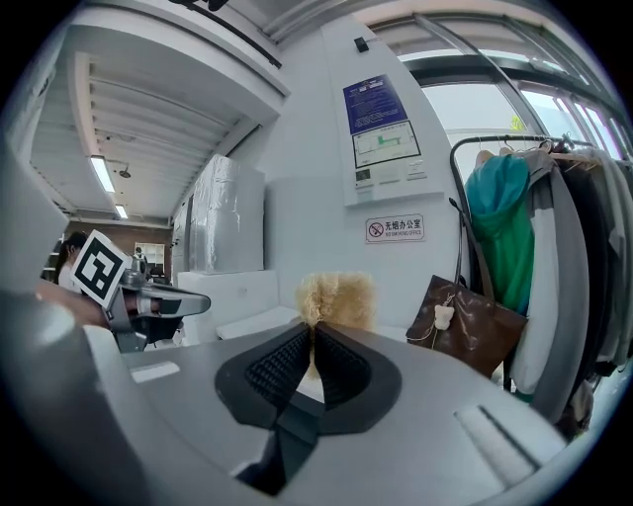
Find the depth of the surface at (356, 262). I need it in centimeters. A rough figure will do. 68 centimeters from the camera.
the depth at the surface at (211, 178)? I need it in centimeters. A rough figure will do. The camera is 68 centimeters from the surface at (211, 178).
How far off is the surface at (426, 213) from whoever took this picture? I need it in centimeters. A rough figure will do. Approximately 52 centimeters.
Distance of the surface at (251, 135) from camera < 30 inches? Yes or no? No
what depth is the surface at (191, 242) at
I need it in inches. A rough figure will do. The depth is 33 inches.
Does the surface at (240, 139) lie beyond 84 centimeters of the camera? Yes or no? Yes
